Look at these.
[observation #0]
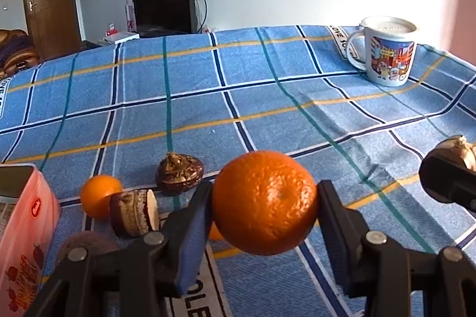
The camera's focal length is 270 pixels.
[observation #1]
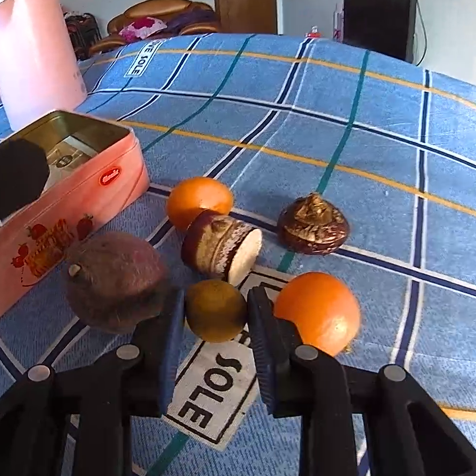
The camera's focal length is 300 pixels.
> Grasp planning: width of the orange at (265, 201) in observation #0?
Around 4.3 cm
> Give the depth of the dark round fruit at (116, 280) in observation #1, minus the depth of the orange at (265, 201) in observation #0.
2.0 cm
